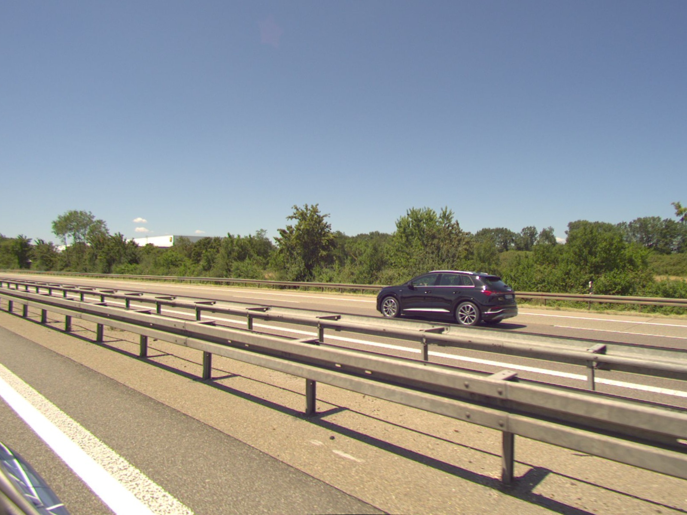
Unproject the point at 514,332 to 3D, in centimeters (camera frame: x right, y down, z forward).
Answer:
(456, 194, 1127)

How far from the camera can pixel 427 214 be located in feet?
106

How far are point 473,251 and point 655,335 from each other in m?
16.9

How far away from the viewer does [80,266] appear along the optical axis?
80.9 meters

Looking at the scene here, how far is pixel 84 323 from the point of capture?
11407 mm

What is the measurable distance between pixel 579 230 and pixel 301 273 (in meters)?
21.4

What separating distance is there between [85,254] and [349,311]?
71.6 metres

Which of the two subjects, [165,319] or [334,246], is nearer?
[165,319]

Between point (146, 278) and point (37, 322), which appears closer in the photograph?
point (37, 322)

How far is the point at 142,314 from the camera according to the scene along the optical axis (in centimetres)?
1397

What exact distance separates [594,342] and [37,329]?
1287 centimetres

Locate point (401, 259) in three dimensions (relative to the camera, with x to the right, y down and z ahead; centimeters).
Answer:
(413, 15, 3035)

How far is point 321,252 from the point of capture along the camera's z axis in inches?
1407

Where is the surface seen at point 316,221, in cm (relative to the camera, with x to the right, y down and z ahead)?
(-224, -302, 3674)

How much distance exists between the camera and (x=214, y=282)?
136 feet

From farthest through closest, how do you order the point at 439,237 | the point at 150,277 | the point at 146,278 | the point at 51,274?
1. the point at 51,274
2. the point at 150,277
3. the point at 146,278
4. the point at 439,237

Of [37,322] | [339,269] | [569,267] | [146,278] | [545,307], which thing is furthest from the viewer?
[146,278]

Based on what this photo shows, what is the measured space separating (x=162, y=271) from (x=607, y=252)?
2019 inches

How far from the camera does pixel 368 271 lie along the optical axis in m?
32.2

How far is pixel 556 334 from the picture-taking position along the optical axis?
10988mm

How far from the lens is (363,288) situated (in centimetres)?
2854

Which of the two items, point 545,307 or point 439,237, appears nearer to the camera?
point 545,307

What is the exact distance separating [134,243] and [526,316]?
2733 inches
